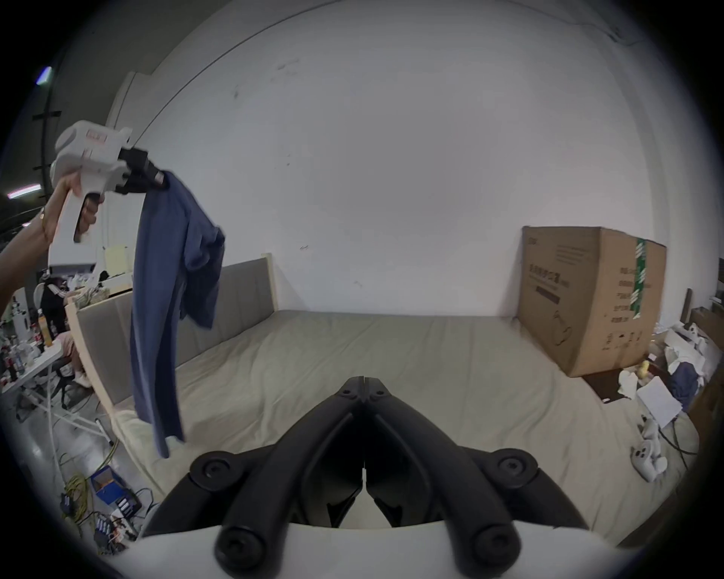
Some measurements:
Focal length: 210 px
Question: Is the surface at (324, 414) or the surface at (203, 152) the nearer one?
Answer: The surface at (324, 414)

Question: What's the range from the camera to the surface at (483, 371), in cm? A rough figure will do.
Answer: About 61 centimeters

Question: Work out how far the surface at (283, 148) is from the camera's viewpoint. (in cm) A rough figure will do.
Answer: About 113 centimeters

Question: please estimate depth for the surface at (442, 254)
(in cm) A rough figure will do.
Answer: About 107 centimeters

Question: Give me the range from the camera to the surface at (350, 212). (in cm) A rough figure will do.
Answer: About 114 centimeters

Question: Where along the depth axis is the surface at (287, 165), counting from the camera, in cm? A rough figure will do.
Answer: About 116 centimeters

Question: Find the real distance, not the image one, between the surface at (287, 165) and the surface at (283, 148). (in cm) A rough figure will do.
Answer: About 14 centimeters

